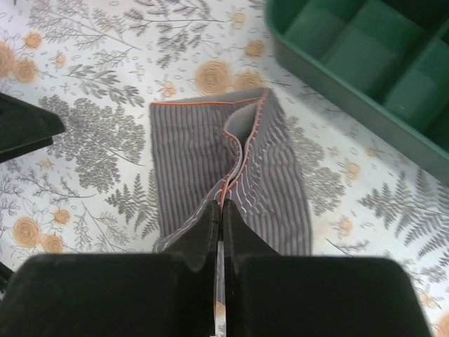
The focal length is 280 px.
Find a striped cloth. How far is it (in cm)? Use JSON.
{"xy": [251, 168], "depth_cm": 26.3}
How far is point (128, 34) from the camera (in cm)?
31.8
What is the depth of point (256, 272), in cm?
3.3
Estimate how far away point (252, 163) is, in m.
0.267
